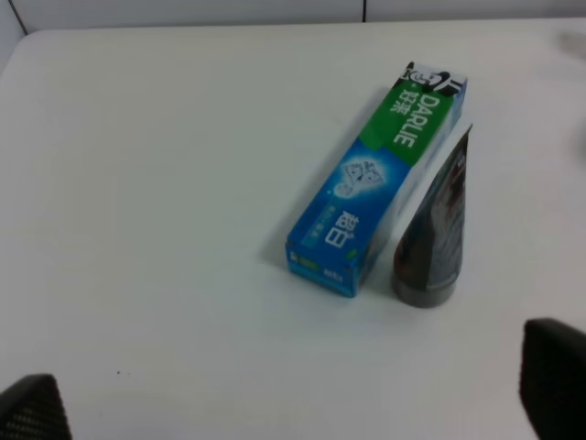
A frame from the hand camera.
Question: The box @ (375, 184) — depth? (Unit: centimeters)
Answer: About 43.8 cm.

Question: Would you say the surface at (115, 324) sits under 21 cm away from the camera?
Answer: Nope.

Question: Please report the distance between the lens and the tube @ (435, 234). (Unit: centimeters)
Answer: About 35.1 cm.

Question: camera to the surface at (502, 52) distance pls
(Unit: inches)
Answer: About 24.6 in.

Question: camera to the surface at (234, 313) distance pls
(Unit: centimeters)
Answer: About 41.7 cm.

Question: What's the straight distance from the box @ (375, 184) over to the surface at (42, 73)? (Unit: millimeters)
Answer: About 404 mm.

